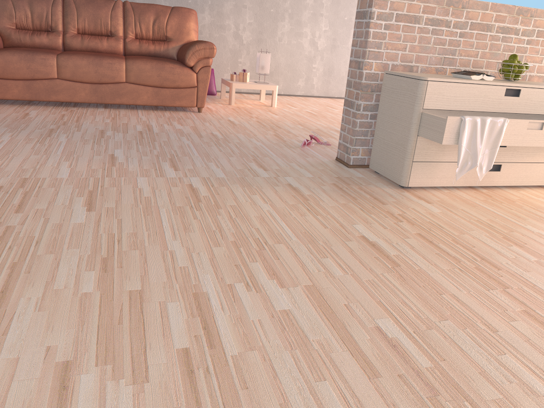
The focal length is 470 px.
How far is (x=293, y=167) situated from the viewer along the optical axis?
290 cm

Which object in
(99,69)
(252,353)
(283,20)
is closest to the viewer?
(252,353)

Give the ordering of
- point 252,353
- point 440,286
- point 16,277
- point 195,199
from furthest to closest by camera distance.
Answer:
1. point 195,199
2. point 440,286
3. point 16,277
4. point 252,353

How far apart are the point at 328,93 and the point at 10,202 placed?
5.32 meters

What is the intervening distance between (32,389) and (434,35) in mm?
2774

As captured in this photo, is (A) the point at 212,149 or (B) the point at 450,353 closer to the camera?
(B) the point at 450,353

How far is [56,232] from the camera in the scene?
5.65 feet

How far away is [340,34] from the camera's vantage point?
21.1 feet

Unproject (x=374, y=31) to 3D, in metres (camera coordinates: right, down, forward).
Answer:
(0.59, -1.01, 2.74)

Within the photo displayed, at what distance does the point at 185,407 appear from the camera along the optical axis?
98 cm

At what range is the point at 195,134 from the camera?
3.55 meters

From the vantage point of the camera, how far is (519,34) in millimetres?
3031

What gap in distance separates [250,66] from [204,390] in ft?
18.6

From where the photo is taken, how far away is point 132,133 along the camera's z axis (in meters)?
3.40

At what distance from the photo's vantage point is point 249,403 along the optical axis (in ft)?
3.29

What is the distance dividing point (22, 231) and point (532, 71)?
317cm

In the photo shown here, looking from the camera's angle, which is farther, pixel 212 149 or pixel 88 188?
pixel 212 149

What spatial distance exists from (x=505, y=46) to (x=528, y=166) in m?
0.81

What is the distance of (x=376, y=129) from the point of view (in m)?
2.88

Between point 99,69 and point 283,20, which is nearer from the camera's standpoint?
point 99,69

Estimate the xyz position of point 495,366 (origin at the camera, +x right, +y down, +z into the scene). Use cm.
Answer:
(57, 41, 120)

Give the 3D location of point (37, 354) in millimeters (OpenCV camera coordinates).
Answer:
(-542, 348, 1092)

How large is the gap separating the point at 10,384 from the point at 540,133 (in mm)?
2601
